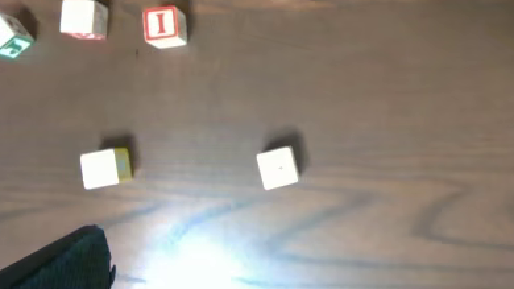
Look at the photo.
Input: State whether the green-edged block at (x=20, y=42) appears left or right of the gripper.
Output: Left
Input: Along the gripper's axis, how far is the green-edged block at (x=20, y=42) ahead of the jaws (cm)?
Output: 31.7 cm
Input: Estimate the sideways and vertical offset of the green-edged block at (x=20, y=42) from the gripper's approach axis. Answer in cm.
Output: Left 27.9 cm, then down 4.8 cm
